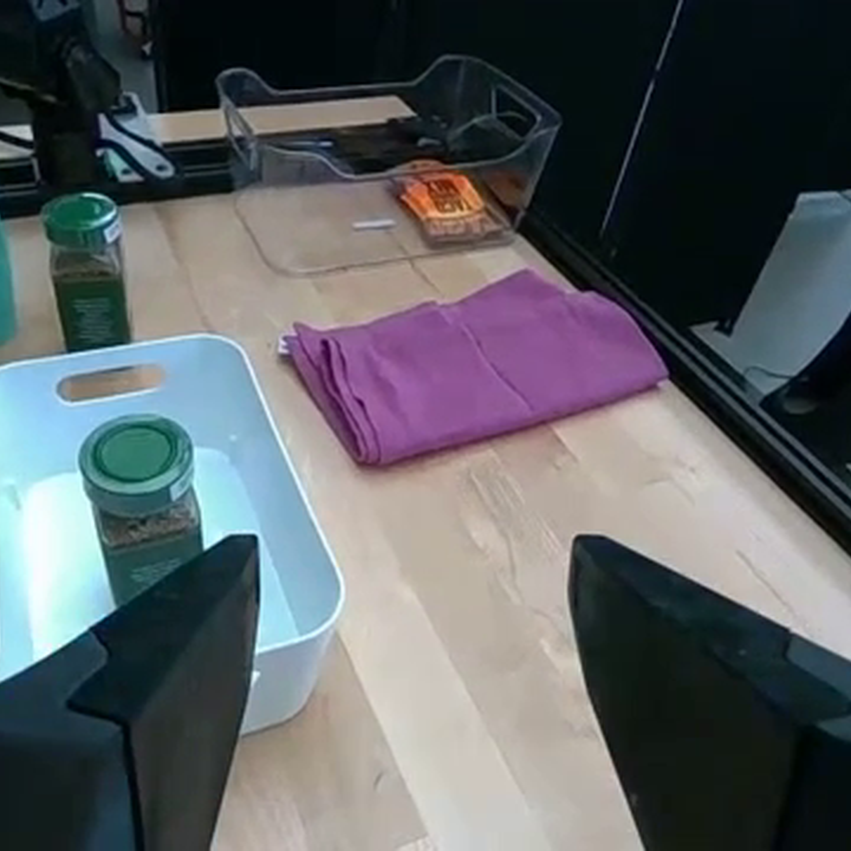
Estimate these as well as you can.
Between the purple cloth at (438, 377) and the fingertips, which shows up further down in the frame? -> the fingertips
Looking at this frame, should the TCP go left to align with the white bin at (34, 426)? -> yes
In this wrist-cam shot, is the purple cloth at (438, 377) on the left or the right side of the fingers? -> right
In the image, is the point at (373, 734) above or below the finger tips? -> below
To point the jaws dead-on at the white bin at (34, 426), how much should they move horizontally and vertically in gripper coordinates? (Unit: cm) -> left: 17.3 cm, down: 8.5 cm
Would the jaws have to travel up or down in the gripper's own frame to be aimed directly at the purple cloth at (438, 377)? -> down
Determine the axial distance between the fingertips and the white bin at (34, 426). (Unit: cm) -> about 28.7 cm
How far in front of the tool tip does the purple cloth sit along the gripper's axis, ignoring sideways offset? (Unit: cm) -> about 39.5 cm
